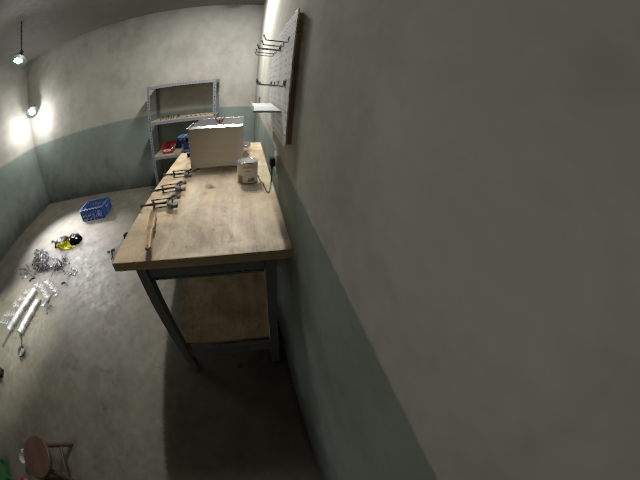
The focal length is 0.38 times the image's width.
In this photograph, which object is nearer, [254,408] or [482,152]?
[482,152]

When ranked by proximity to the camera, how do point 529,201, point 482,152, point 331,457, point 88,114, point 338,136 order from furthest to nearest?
point 88,114, point 331,457, point 338,136, point 482,152, point 529,201

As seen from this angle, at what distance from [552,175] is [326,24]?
0.503 meters

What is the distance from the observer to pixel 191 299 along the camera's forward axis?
1.330m

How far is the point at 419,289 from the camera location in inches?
8.74

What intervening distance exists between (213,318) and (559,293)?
1441 mm

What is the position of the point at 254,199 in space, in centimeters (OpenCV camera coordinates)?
(-29.4, -18.2, 106.1)

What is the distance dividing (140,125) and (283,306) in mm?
3305

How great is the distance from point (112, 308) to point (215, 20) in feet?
11.258

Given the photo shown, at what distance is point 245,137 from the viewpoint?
316.9cm

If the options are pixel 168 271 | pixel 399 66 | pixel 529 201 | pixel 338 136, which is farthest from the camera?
pixel 168 271

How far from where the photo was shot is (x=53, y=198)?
2.385m

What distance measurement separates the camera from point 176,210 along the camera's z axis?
920 mm

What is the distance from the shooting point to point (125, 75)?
200.7cm

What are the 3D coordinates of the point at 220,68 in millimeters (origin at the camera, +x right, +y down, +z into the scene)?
(-1309, -2256, 2474)

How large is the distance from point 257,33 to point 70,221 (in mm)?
3608

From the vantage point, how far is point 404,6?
16.5cm

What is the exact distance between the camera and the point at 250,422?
1001mm

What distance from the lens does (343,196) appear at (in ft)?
1.260

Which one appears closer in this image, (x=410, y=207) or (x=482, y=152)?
(x=482, y=152)

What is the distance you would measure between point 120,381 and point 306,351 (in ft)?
4.241

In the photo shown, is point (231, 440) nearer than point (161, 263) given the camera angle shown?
No

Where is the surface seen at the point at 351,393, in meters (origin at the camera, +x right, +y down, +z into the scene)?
(0.061, 0.297, 0.405)
